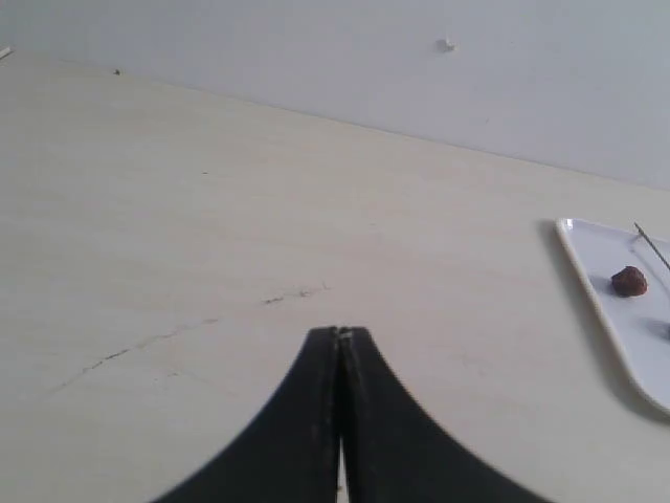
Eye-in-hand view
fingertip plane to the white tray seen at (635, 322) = 282 millimetres
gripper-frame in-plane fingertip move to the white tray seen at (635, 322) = 253 millimetres right; 156 millimetres down
